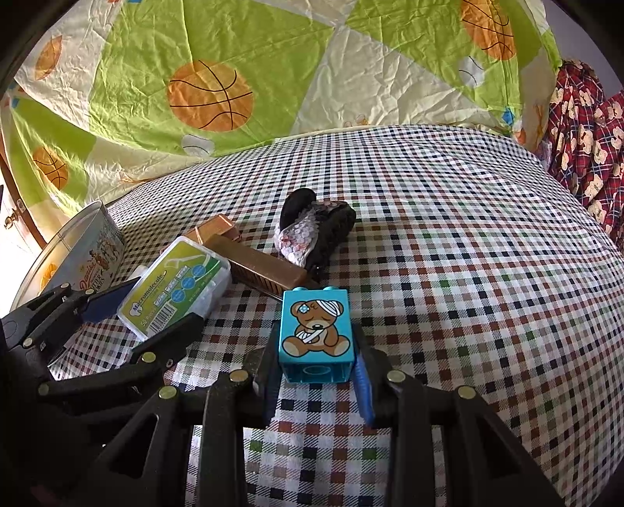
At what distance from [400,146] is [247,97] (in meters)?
0.268

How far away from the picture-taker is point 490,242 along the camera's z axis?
0.161m

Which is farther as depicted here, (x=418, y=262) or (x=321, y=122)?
(x=321, y=122)

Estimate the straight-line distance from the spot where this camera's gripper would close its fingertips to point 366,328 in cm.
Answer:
2.9

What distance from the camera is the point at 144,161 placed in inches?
15.35

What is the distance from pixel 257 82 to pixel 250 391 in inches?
16.93

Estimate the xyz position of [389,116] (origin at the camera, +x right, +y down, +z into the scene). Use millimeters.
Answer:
(138, -280, 362)

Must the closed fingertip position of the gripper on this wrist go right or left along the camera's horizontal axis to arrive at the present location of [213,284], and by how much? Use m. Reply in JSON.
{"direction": "left", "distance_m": 0.064}

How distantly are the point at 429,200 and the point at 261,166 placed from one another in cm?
24.3

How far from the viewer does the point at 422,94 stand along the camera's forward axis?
31.6 centimetres

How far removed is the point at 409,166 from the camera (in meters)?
0.268

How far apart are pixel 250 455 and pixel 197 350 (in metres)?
0.077

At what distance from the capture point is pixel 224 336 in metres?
0.143

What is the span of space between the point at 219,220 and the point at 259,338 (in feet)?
0.420

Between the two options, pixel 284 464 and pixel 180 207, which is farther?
pixel 180 207

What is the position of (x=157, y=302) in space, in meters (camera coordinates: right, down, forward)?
(-0.098, 0.021, 0.125)

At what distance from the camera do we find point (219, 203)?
0.894ft

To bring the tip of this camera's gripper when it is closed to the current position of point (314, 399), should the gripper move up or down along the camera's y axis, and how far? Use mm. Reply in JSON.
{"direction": "down", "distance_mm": 30}

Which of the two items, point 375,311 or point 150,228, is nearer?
point 375,311

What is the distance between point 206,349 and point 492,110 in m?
0.578

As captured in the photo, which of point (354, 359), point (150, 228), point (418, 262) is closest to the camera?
point (354, 359)

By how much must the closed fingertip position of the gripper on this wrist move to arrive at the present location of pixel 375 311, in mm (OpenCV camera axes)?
(36, -11, 11)

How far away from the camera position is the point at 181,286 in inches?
5.31

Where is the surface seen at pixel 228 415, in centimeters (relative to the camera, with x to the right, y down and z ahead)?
(-2.5, 4.3, 5.7)

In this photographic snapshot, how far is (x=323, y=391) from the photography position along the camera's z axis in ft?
0.365

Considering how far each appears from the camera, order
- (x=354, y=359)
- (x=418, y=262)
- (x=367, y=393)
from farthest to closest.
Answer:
(x=418, y=262), (x=354, y=359), (x=367, y=393)

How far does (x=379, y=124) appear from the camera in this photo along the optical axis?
14.91 inches
